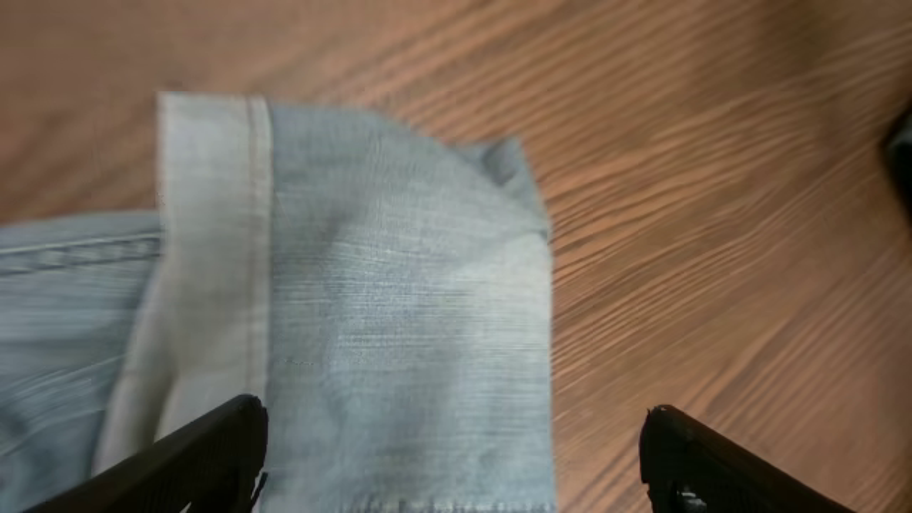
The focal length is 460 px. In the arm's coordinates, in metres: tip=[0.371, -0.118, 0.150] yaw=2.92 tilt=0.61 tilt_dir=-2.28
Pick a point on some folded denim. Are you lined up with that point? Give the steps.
Folded denim: at (401, 314)
Where the gripper would land if it went straight down: (375, 356)
Error right in the image ≈ 0.011 m
Error up in the image ≈ 0.018 m
Image right, in the arm's axes = (cos(yaw), sin(yaw)) = (cos(2.92), sin(2.92)) = (-0.976, 0.220)
Image up, in the arm's axes = (-sin(yaw), cos(yaw)) = (-0.220, -0.976)
Move = error right * image right + error up * image up = 0.011 * (-0.976, 0.220) + 0.018 * (-0.220, -0.976) = (-0.015, -0.015) m
Target = tip + move = (0.371, -0.118) + (-0.015, -0.015) = (0.356, -0.133) m
Distance to move = sqrt((-0.015)^2 + (-0.015)^2) = 0.021 m
Lined up (within 0.02 m)? 0.021 >= 0.02, so no
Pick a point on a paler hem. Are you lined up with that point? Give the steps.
Paler hem: at (215, 230)
Where the gripper would land if it went straight down: (375, 356)
Error right in the image ≈ -0.060 m
Error up in the image ≈ 0.049 m
Image right, in the arm's axes = (cos(yaw), sin(yaw)) = (cos(2.92), sin(2.92)) = (-0.976, 0.220)
Image up, in the arm's axes = (-sin(yaw), cos(yaw)) = (-0.220, -0.976)
Move = error right * image right + error up * image up = -0.060 * (-0.976, 0.220) + 0.049 * (-0.220, -0.976) = (0.048, -0.061) m
Target = tip + move = (0.371, -0.118) + (0.048, -0.061) = (0.419, -0.179) m
Distance to move = sqrt(0.048^2 + (-0.061)^2) = 0.078 m
Lined up (within 0.02 m)? 0.078 >= 0.02, so no
